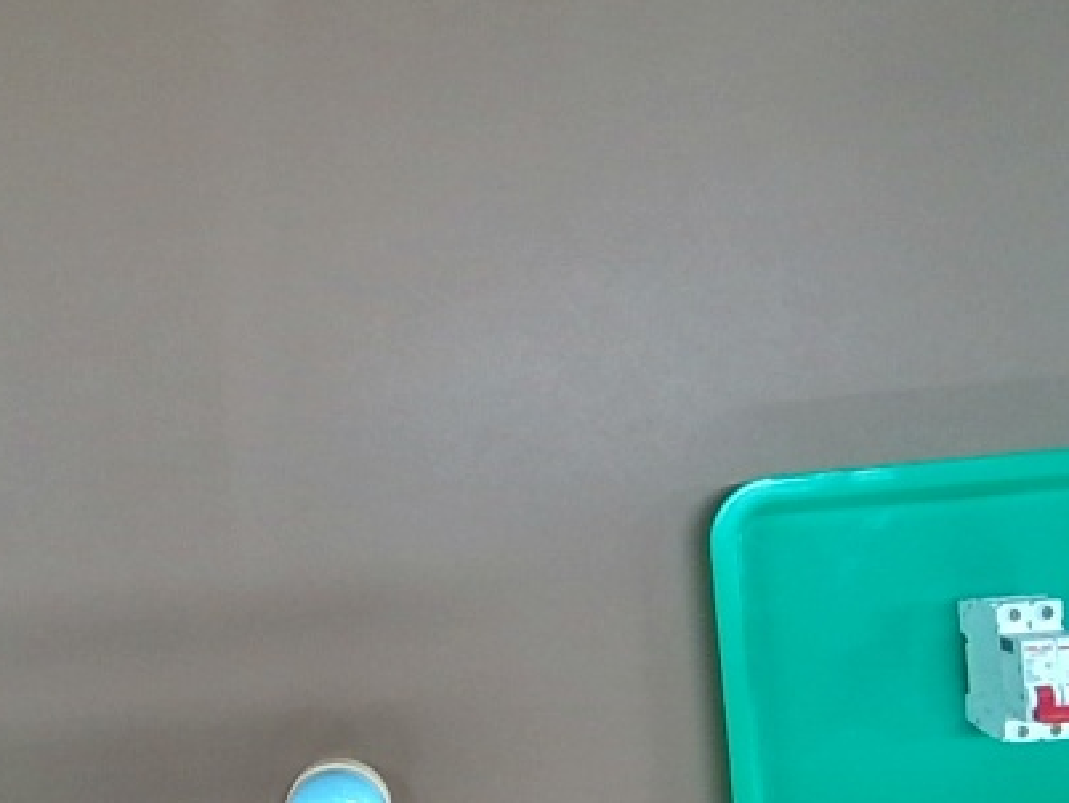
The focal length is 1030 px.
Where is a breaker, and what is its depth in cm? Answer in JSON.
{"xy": [1025, 663], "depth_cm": 53.7}
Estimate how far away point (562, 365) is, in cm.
61.1
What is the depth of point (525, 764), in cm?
61.5
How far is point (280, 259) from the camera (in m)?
0.618
